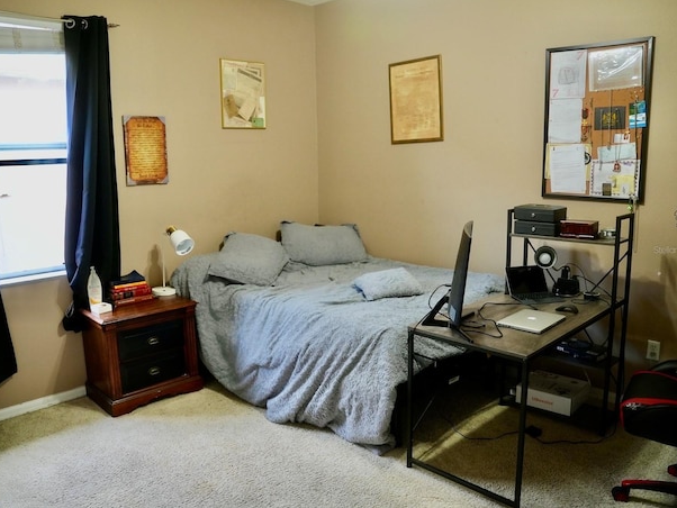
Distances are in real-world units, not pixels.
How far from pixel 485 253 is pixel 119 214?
2295mm

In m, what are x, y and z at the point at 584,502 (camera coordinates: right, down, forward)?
(0.99, 1.01, 2.25)

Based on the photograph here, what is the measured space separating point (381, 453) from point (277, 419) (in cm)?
63

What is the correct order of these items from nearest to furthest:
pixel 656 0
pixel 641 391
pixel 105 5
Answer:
pixel 641 391 < pixel 656 0 < pixel 105 5

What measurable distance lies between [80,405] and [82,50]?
2.03 meters

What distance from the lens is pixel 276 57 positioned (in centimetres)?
410

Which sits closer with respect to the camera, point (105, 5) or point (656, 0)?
point (656, 0)

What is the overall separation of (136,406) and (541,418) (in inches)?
87.9

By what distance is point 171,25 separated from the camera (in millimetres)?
3515

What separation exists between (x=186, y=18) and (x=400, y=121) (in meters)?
1.57

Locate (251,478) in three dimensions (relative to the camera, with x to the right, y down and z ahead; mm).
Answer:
(-386, 994, 2464)

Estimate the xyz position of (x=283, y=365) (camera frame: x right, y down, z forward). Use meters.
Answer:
(-0.29, 0.60, 2.96)

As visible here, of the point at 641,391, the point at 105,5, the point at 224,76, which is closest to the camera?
the point at 641,391

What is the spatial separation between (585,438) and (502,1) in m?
2.47

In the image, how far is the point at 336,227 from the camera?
13.6ft

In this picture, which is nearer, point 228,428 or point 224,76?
point 228,428

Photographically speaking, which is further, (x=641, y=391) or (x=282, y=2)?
(x=282, y=2)

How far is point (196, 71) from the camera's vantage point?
3666 millimetres

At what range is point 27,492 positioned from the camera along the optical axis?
238cm

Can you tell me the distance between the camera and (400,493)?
2326mm

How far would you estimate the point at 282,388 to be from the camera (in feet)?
9.83

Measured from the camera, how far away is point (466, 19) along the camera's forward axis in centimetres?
343

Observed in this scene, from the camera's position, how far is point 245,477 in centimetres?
247
